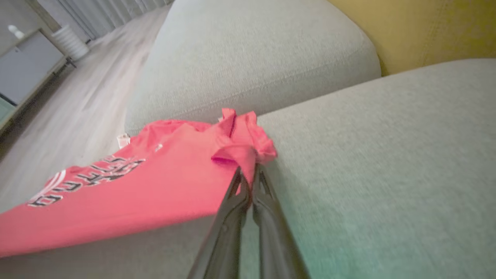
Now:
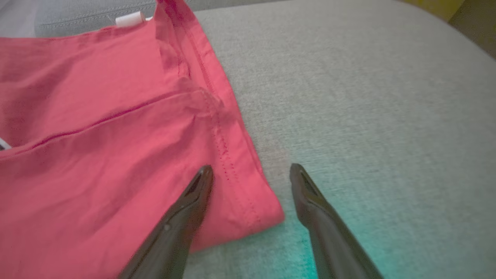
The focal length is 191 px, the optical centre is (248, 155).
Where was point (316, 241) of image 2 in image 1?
on the gripper
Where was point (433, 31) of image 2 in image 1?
out of view
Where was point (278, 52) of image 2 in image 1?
[378, 198]
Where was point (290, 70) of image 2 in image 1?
[400, 233]
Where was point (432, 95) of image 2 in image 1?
out of view
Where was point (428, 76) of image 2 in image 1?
out of view
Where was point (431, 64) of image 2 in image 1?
out of view
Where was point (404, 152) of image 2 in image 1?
out of view
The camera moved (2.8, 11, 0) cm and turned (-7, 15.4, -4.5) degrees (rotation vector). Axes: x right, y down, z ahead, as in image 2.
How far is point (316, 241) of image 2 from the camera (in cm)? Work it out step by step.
Match in image 1: it moves with the camera, so can't triangulate
Depth by eye ~ 7.2 cm
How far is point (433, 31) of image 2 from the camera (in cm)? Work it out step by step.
Match in image 1: out of view, so can't triangulate
Depth by eye ~ 20.1 cm
